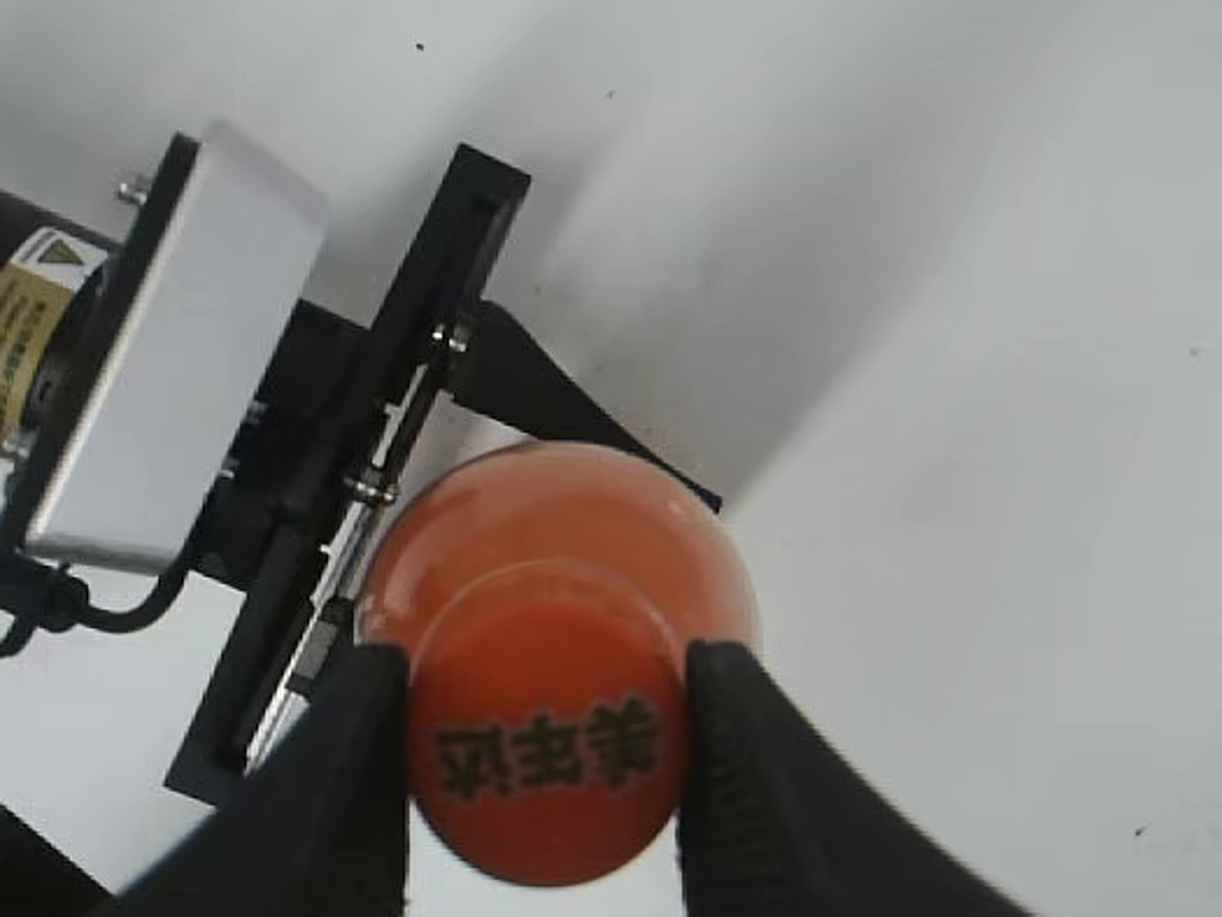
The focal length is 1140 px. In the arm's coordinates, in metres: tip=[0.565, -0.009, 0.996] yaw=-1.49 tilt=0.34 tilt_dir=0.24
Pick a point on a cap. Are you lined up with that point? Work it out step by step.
Cap: pixel (545, 759)
Going straight down, the gripper lands at: (551, 733)
Offset right in the picture ≈ 0.000 m
Offset up in the picture ≈ 0.000 m
Picture right, in the arm's axes = (cos(yaw), sin(yaw)) = (cos(-1.49), sin(-1.49)) = (0.081, -0.997)
Picture up, in the arm's axes = (-sin(yaw), cos(yaw)) = (0.997, 0.081)
Move = offset right * picture right + offset up * picture up = 0.000 * (0.081, -0.997) + 0.000 * (0.997, 0.081) = (0.000, 0.000) m
Target = tip + move = (0.565, -0.009) + (0.000, 0.000) = (0.565, -0.009) m
Length of the move = sqrt(0.000^2 + 0.000^2) = 0.000 m
Lined up (within 0.02 m)? 0.000 < 0.02, so yes
